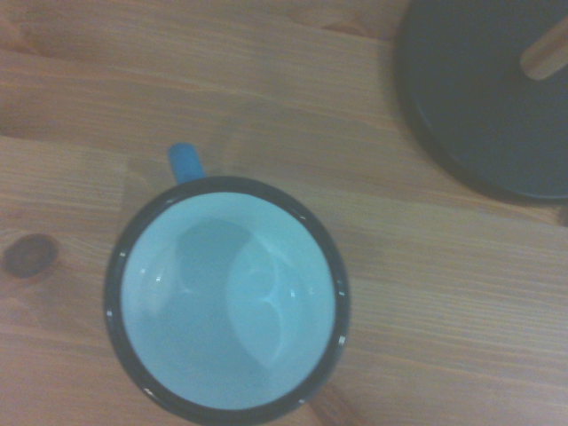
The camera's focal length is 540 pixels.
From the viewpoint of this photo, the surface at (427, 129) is 29.4 cm away.
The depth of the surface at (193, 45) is 29.8 cm.
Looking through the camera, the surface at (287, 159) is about 29.3 cm away.
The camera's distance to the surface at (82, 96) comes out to 28.6 cm.
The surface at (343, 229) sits 29.0 cm from the camera.
